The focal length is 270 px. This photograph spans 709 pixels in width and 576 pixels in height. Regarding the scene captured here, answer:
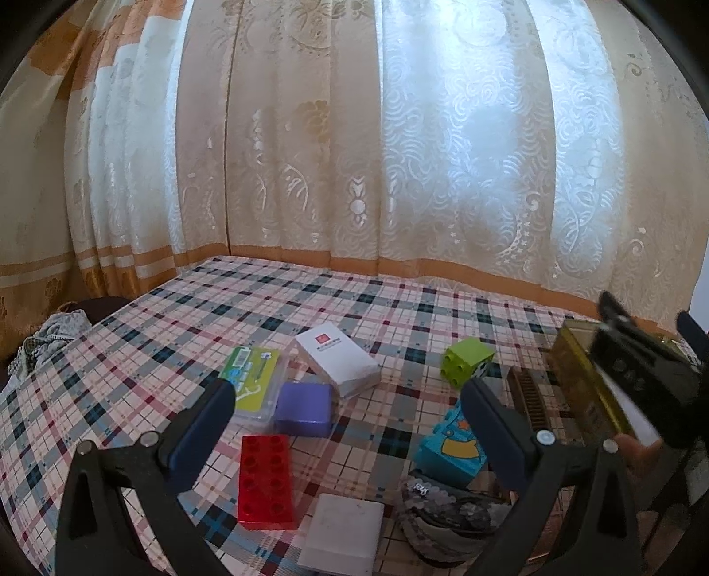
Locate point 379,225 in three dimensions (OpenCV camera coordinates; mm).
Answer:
(51, -121, 408)

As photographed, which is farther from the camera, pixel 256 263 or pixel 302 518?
pixel 256 263

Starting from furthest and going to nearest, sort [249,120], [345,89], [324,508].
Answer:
[249,120] > [345,89] > [324,508]

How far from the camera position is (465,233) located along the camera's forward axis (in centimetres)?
39.0

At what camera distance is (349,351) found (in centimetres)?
23.0

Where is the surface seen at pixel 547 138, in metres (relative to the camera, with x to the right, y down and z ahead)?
(0.277, -0.228, 0.244)

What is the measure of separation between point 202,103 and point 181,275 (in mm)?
344

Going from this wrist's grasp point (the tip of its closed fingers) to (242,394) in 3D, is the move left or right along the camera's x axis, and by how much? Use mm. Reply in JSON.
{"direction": "left", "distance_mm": 76}

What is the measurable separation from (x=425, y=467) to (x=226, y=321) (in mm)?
274

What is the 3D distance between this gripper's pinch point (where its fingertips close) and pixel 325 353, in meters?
0.10

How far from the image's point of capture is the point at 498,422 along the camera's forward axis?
2.83 inches

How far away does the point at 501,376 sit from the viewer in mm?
237

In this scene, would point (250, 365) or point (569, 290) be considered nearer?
point (250, 365)

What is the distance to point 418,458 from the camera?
14.9 centimetres

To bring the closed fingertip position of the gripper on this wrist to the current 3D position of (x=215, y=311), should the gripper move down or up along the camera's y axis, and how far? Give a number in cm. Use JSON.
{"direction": "up", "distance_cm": 2.4}

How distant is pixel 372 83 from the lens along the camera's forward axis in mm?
291

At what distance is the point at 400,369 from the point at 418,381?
22mm

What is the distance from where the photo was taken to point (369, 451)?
0.559 ft

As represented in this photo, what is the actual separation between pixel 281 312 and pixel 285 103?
340 mm

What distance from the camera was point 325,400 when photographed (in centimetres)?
19.1

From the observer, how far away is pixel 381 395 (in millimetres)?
219

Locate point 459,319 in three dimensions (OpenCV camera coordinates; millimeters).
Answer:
(148, 21, 335)

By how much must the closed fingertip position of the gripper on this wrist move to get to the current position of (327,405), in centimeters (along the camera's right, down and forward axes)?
(-1.4, 3.9, 5.6)

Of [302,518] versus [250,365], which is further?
[250,365]

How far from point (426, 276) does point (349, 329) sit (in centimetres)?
19.4

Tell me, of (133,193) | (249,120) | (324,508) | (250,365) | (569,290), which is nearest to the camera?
(324,508)

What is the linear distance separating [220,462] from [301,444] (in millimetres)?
61
